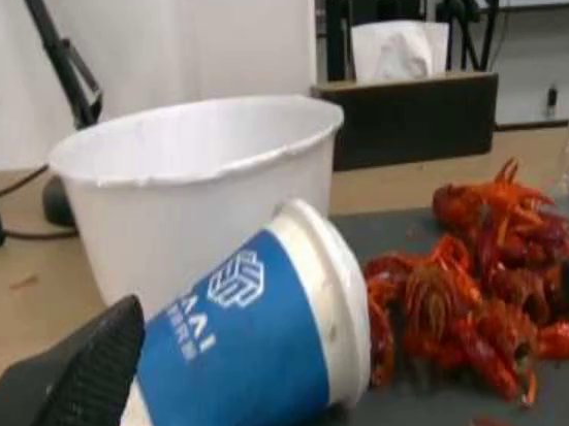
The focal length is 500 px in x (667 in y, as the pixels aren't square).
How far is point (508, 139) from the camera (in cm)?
71.0
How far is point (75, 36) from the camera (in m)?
0.686
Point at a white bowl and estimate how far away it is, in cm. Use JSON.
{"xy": [174, 185], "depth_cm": 30.2}
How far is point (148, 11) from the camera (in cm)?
67.7
